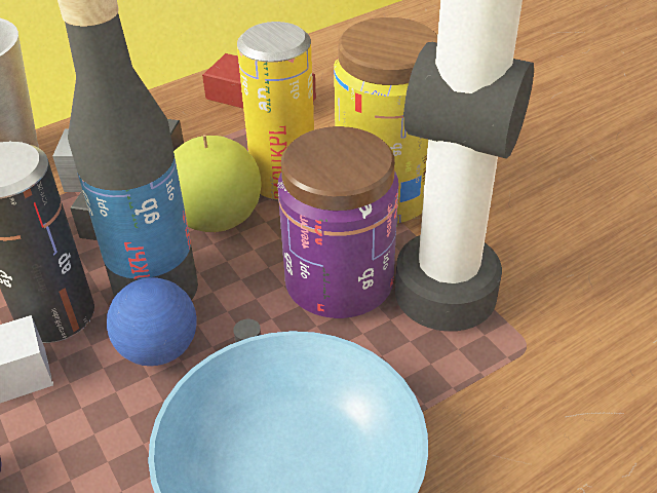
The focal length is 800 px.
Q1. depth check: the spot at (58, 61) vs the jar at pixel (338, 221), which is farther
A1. The spot at (58, 61).

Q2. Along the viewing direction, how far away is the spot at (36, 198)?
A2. Roughly 463 millimetres.

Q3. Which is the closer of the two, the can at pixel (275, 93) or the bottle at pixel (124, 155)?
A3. The bottle.

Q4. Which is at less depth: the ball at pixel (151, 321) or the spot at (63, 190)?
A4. The ball at pixel (151, 321).

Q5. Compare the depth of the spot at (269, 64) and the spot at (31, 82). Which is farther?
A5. The spot at (31, 82).

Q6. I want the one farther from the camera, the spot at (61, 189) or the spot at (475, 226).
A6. The spot at (61, 189).

